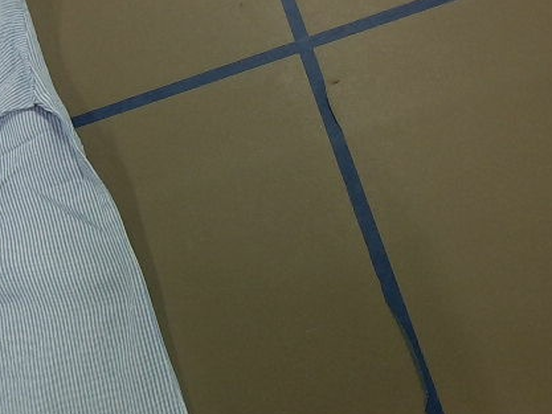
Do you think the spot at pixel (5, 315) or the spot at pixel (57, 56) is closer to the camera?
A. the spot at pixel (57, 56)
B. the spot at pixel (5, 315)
B. the spot at pixel (5, 315)

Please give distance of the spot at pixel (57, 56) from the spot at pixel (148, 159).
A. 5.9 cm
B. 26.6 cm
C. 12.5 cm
C. 12.5 cm

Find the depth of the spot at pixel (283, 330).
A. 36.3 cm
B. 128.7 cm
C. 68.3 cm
A. 36.3 cm

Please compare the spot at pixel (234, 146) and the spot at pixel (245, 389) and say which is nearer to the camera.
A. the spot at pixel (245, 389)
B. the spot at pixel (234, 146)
A. the spot at pixel (245, 389)

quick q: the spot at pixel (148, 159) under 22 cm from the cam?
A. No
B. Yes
A. No

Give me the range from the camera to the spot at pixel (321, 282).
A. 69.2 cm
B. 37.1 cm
B. 37.1 cm

